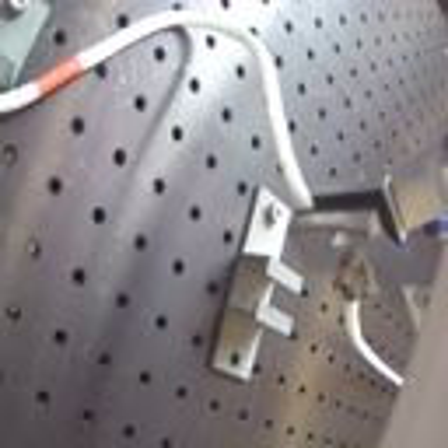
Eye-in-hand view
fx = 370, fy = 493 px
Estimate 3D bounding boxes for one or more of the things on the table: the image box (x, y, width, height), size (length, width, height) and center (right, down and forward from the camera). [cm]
1. silver metal bracket: [214, 189, 87, 193], [8.6, 3.8, 2.9], [2.6, 3.0, 21.5] cm

